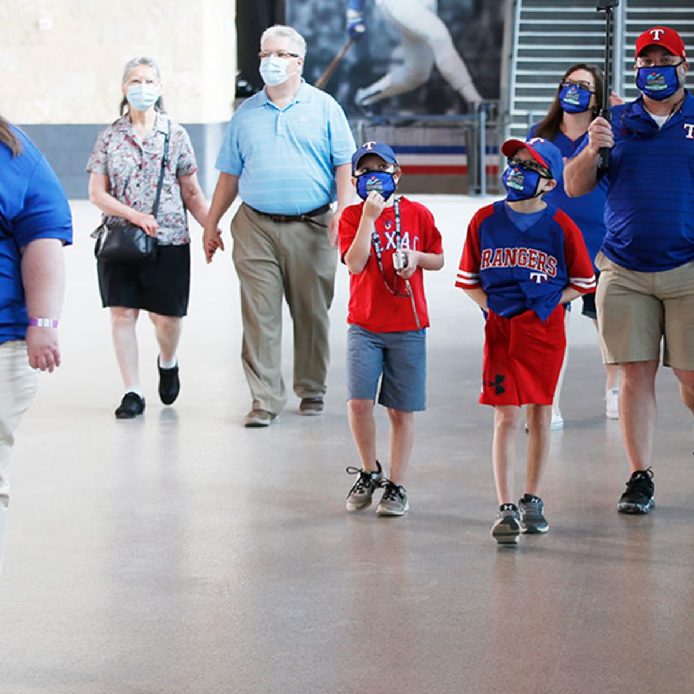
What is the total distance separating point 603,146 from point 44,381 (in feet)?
16.7

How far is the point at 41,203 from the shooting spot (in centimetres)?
522

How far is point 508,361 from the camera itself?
23.6 ft

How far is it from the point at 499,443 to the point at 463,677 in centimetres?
185

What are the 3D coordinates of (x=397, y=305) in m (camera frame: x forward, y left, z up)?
(7.69, -0.18, 0.15)

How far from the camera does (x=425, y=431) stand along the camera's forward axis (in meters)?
9.94

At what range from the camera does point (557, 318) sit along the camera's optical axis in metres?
7.25

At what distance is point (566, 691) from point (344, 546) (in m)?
1.96

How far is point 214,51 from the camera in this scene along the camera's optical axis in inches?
1233

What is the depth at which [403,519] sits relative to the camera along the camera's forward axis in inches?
304

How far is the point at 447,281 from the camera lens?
60.1 feet

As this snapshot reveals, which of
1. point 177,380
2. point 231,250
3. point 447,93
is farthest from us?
point 447,93

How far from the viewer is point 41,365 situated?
5184mm

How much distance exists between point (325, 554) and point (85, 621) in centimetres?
117

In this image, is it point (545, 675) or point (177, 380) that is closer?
point (545, 675)

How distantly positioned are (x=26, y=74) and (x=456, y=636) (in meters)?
25.1

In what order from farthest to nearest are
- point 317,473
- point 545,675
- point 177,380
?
point 177,380, point 317,473, point 545,675

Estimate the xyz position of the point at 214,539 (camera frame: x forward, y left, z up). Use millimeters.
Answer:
(7309, 449, -652)

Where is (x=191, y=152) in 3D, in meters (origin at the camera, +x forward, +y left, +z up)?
(10.31, 0.74, 0.93)

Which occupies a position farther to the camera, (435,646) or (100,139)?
(100,139)

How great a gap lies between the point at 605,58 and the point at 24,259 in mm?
3141

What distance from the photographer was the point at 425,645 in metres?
5.80

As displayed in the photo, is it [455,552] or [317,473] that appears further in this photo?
[317,473]
